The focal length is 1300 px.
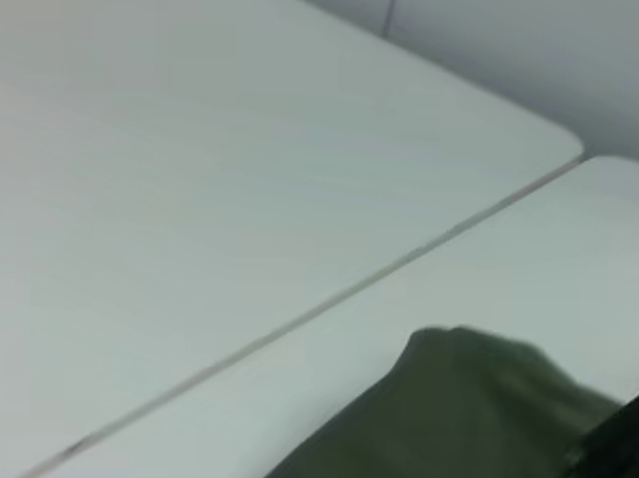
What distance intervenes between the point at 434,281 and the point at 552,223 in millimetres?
114

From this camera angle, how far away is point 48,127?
755 millimetres

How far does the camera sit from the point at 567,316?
2.262 feet

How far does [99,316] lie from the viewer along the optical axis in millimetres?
609

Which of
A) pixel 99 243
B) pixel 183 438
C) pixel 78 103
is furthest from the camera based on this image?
pixel 78 103

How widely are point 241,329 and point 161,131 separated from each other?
0.197 m

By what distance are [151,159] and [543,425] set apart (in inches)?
11.86

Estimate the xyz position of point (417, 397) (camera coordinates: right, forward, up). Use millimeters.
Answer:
(42, 555, -68)

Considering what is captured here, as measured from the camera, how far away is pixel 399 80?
2.975 feet

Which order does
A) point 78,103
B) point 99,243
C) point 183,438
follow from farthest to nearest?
1. point 78,103
2. point 99,243
3. point 183,438

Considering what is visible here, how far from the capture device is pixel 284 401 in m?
0.581

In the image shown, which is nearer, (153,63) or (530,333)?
(530,333)

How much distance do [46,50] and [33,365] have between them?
32.7cm

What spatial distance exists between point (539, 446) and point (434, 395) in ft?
0.160

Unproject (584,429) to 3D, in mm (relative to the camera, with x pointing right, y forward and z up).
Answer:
(111, 546, -80)

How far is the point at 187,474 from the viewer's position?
0.526m

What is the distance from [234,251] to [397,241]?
9.7 centimetres

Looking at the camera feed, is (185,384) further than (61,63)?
No

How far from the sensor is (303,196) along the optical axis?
74.4 cm

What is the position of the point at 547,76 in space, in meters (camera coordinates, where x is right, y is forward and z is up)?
(0.158, 0.923, 0.112)

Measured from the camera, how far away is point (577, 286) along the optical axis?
71.8 centimetres

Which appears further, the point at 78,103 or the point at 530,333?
the point at 78,103

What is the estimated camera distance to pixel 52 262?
63.8 cm
